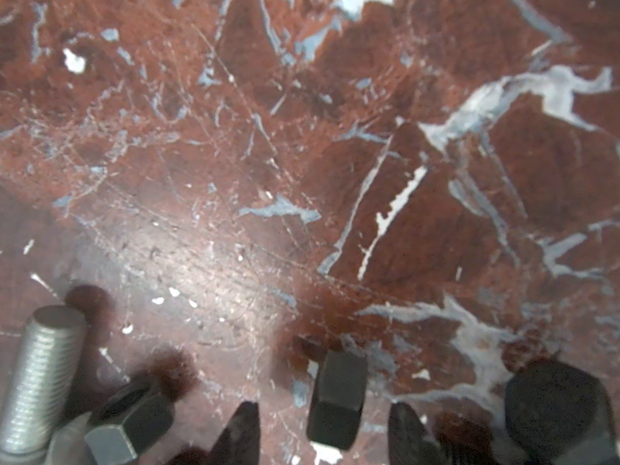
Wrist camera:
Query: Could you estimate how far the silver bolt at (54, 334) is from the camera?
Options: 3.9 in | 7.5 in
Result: 3.9 in
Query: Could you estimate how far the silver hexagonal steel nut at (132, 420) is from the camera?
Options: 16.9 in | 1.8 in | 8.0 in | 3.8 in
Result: 3.8 in
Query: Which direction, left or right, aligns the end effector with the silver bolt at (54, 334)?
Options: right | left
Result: left
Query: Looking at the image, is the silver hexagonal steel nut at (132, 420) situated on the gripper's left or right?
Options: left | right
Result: left
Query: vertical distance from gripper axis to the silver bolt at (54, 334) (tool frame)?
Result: Up by 0.6 in
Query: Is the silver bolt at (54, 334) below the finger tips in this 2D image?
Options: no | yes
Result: no
